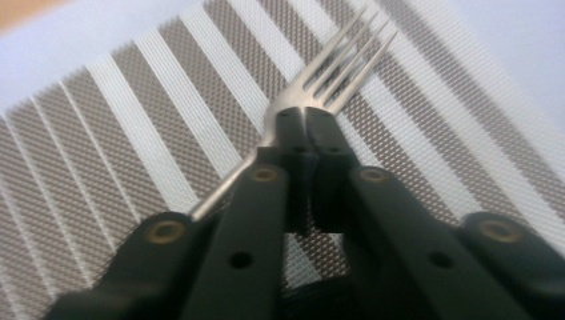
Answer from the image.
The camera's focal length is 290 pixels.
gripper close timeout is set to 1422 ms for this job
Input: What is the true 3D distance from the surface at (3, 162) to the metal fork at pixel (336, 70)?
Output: 144 mm
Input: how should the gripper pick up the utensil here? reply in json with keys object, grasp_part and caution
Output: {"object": "fork", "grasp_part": "handle", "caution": "close gently and avoid bending the tines or snagging the woven mat"}
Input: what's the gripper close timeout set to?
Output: 1422 ms
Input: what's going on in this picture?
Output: dark gripper fingers are reaching over a metal fork that lies on a grey and white striped woven mat.
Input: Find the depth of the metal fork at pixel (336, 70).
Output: 126 mm
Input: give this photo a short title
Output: fork on a striped placemat
